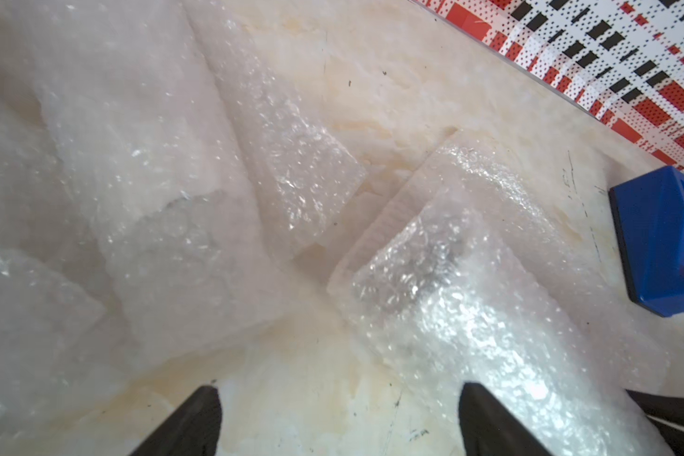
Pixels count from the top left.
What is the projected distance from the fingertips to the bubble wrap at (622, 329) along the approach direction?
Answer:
Around 18.4 centimeters to go.
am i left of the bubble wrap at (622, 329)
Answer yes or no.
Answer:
yes
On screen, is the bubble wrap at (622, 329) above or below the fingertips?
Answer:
In the shot, the bubble wrap at (622, 329) is above the fingertips.
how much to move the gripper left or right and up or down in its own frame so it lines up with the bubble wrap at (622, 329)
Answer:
You'd move 30.0 centimeters right and 15.5 centimeters down.
